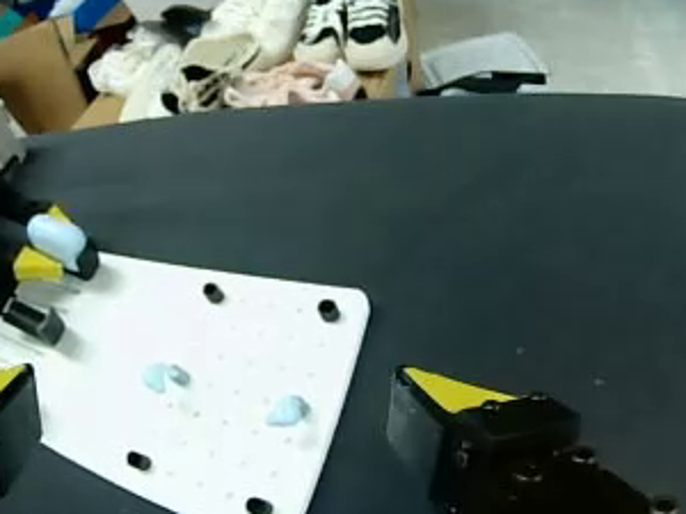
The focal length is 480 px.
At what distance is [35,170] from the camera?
1.540 ft

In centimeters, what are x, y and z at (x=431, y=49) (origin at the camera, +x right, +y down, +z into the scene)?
(36.3, -75.6, 167.9)

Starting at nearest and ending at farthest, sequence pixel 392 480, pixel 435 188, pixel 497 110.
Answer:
pixel 392 480 < pixel 435 188 < pixel 497 110

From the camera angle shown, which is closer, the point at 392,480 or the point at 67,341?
the point at 392,480

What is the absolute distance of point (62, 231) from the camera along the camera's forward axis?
30.9 centimetres

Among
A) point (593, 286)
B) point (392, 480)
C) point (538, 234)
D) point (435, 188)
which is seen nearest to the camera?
point (392, 480)

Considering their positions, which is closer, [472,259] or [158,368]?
[158,368]

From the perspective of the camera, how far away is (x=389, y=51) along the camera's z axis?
2.583 ft

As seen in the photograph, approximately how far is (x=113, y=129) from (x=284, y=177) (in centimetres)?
24.3

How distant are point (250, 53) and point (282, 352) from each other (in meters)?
0.700

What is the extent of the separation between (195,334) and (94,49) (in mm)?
1830

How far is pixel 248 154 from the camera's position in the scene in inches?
15.69

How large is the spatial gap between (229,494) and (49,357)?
0.590 ft

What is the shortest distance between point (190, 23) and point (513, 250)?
2.922ft

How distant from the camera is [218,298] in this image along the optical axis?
30.6 cm

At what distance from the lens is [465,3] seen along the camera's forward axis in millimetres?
1822

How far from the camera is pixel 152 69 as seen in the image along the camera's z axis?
91.1 cm

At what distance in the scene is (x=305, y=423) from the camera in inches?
10.02

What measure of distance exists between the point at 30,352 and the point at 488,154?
379mm

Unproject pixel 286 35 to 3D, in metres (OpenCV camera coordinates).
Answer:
(-0.096, -0.434, 0.873)

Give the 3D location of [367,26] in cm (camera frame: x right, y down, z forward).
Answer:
(5.9, -40.3, 79.0)

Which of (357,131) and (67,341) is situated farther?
(357,131)

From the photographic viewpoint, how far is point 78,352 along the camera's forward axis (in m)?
0.304
